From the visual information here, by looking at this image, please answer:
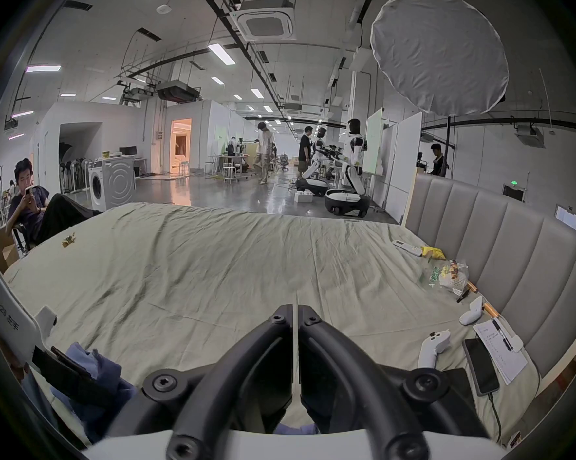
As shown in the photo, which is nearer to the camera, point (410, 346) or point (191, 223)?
point (410, 346)

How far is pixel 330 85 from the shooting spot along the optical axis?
5586 mm

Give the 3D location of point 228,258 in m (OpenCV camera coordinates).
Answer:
(-0.189, 0.090, 0.571)

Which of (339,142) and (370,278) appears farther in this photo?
(339,142)

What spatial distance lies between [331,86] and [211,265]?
7.84m

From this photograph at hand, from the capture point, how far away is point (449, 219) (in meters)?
0.61

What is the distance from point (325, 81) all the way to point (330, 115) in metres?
1.49

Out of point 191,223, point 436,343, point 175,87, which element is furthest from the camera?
point 175,87

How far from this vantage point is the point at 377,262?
60.8 cm

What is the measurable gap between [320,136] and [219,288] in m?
4.06

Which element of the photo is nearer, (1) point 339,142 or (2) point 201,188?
(2) point 201,188

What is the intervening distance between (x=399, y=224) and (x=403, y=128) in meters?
1.66

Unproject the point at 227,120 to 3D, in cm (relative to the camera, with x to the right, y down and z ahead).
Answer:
(-263.1, -461.3, 676.4)

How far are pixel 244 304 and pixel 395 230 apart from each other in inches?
35.47

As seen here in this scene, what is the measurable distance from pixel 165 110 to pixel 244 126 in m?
3.60

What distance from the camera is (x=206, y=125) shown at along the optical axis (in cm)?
598.9

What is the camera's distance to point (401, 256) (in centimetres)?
65.4

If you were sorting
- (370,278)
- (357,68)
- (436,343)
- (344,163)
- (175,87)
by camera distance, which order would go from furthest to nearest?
(175,87)
(357,68)
(344,163)
(370,278)
(436,343)

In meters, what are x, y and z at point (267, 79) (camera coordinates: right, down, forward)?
(-0.902, -6.010, 5.829)

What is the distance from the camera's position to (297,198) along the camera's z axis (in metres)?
3.42

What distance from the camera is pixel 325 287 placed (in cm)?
47.9

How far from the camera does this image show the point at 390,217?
2.98 meters

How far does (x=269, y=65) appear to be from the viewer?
5.32m
